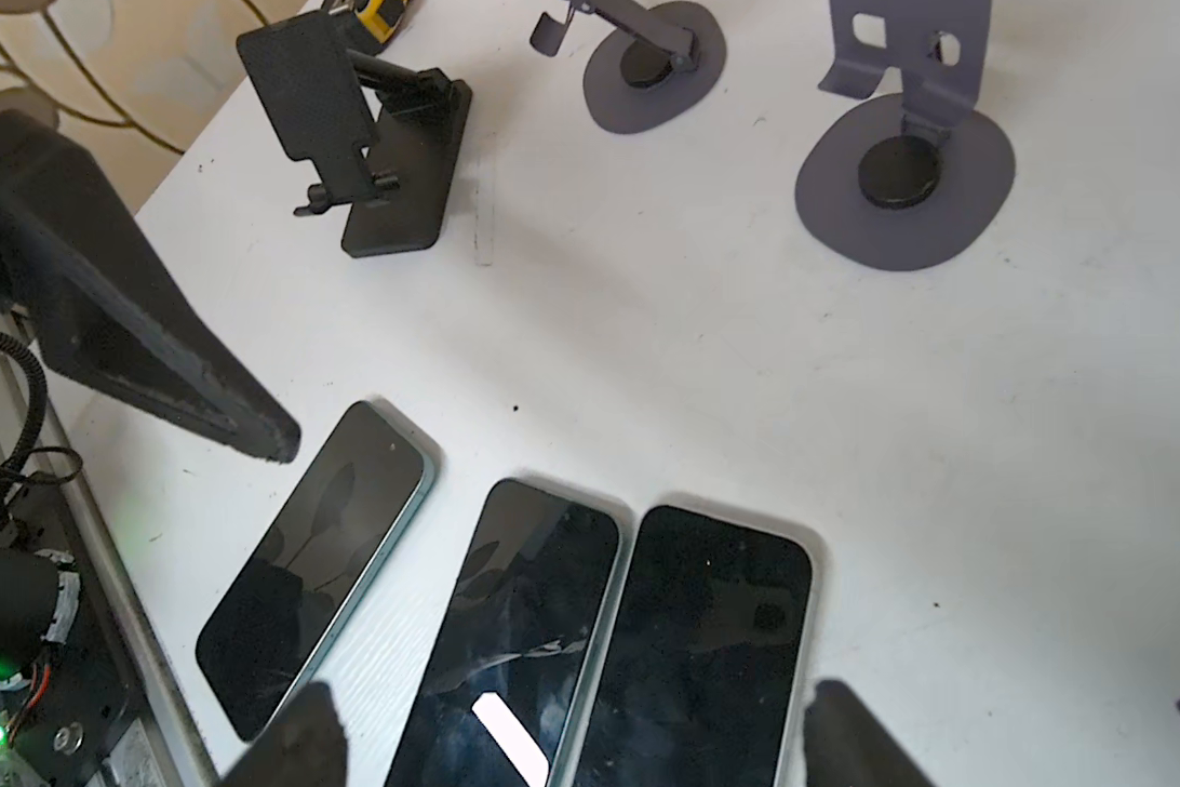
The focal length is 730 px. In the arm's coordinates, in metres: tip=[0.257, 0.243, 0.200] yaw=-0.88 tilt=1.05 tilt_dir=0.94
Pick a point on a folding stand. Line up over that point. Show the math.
Folding stand: pixel (659, 57)
Where the gripper would land: (795, 745)
Error right in the picture ≈ -0.021 m
Error up in the picture ≈ 0.309 m
Picture right, in the arm's axes = (cos(yaw), sin(yaw)) = (cos(-0.88), sin(-0.88)) = (0.637, -0.771)
Picture up, in the arm's axes = (-sin(yaw), cos(yaw)) = (0.771, 0.637)
Move = error right × picture right + error up × picture up = -0.021 × (0.637, -0.771) + 0.309 × (0.771, 0.637) = (0.225, 0.213) m
Target = tip + move = (0.257, 0.243) + (0.225, 0.213) = (0.482, 0.456) m
Distance to move = √(0.225² + 0.213²) = 0.310 m
Already lined up (within 0.02 m)? 0.310 ≥ 0.02, so no
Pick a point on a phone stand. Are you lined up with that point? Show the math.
Phone stand: pixel (306, 75)
Where the gripper would land: (795, 745)
Error right in the picture ≈ -0.189 m
Error up in the picture ≈ 0.289 m
Picture right, in the arm's axes = (cos(yaw), sin(yaw)) = (cos(-0.88), sin(-0.88)) = (0.637, -0.771)
Picture up, in the arm's axes = (-sin(yaw), cos(yaw)) = (0.771, 0.637)
Move = error right × picture right + error up × picture up = -0.189 × (0.637, -0.771) + 0.289 × (0.771, 0.637) = (0.102, 0.330) m
Target = tip + move = (0.257, 0.243) + (0.102, 0.330) = (0.359, 0.573) m
Distance to move = √(0.102² + 0.330²) = 0.345 m
Lined up (within 0.02 m)? 0.345 ≥ 0.02, so no
